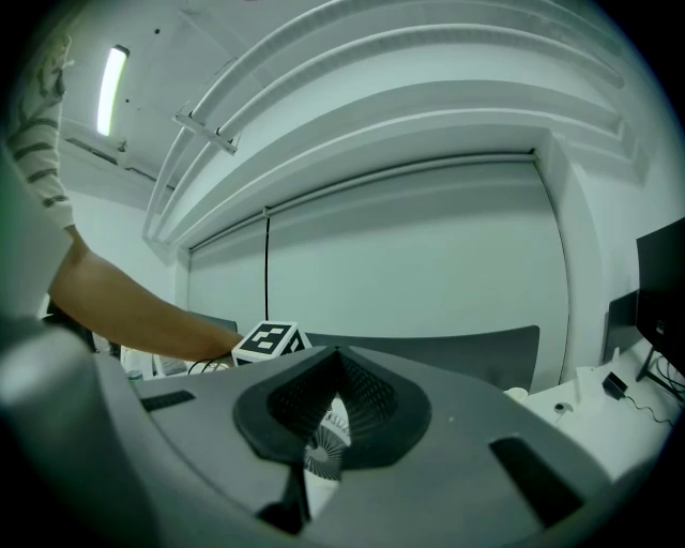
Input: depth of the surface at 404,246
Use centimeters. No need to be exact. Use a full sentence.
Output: The surface at 404,246 sits 70 centimeters from the camera.
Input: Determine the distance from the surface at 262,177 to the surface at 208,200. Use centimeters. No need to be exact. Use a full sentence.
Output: The distance from the surface at 262,177 to the surface at 208,200 is 74 centimeters.
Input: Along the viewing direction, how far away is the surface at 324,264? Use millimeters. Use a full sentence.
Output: Looking through the camera, the surface at 324,264 is about 860 millimeters away.
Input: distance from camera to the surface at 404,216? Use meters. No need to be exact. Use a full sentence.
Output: Looking through the camera, the surface at 404,216 is about 0.71 meters away.
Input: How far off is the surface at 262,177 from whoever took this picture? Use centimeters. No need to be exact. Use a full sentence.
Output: Looking through the camera, the surface at 262,177 is about 89 centimeters away.
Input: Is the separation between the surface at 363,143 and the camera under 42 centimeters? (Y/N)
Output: N
